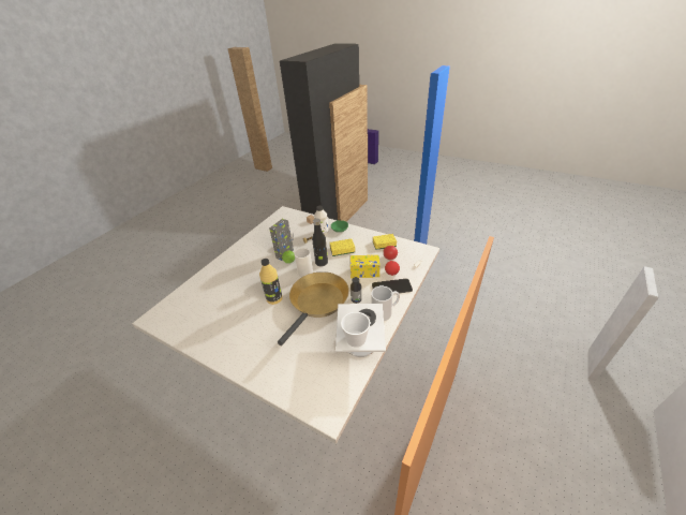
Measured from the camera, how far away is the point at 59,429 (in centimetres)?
197.9

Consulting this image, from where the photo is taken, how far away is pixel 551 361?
2.16 metres

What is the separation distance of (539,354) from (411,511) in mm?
1259

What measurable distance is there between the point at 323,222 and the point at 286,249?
0.23 meters

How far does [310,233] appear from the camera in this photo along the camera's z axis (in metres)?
1.76

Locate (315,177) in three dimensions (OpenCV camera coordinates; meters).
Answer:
(-0.230, -0.672, 2.864)

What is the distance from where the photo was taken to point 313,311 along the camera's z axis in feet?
4.39

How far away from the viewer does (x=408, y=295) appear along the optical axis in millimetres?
1384

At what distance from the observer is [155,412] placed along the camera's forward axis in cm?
202.9

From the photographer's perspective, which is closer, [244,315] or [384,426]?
[244,315]

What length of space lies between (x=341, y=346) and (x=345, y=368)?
0.10 metres

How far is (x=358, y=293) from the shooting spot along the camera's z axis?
133.2 centimetres

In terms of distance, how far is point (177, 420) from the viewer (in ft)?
6.52

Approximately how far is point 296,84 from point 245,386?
2136 mm

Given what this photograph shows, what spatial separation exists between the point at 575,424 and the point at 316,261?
5.489 ft

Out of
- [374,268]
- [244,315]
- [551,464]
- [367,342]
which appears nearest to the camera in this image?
[367,342]

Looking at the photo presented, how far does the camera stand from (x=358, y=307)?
1210 mm

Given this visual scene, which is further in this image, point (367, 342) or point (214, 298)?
point (214, 298)

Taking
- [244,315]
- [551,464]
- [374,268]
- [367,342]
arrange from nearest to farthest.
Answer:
[367,342] < [244,315] < [374,268] < [551,464]

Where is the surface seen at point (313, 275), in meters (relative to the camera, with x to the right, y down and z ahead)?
(-0.126, 0.075, 1.454)

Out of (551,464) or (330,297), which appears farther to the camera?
(551,464)

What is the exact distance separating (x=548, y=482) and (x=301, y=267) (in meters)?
1.58

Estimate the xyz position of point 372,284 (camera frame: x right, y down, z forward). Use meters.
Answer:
(0.124, 0.115, 1.431)
